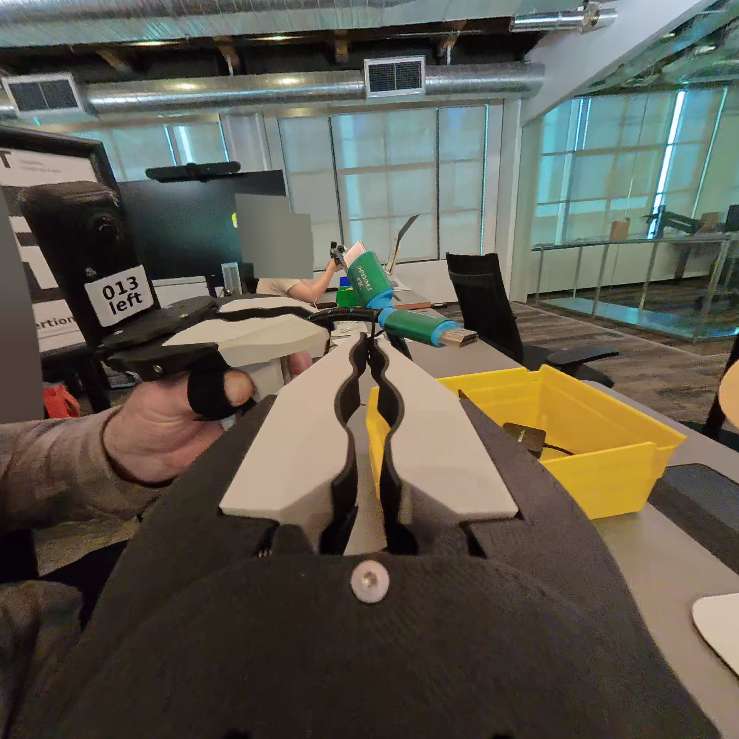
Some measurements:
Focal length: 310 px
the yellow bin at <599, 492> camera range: 31 centimeters
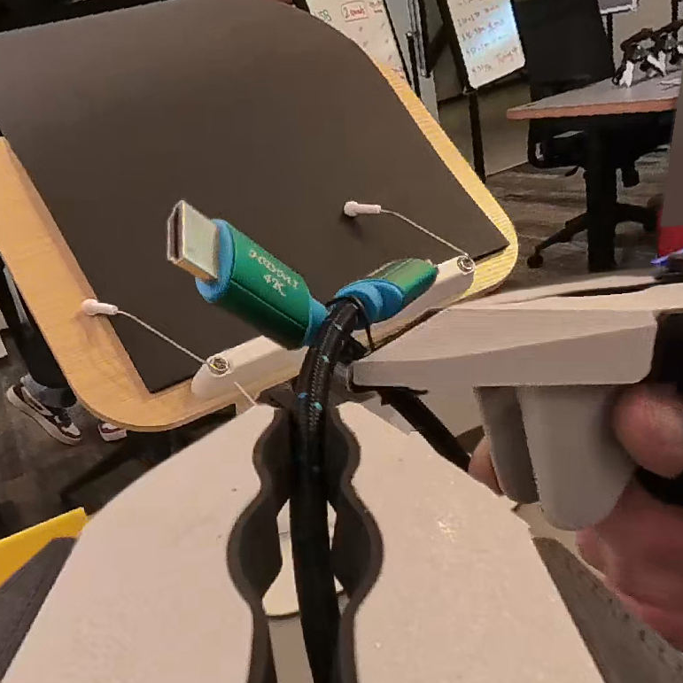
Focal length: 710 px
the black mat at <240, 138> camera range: 55 centimeters
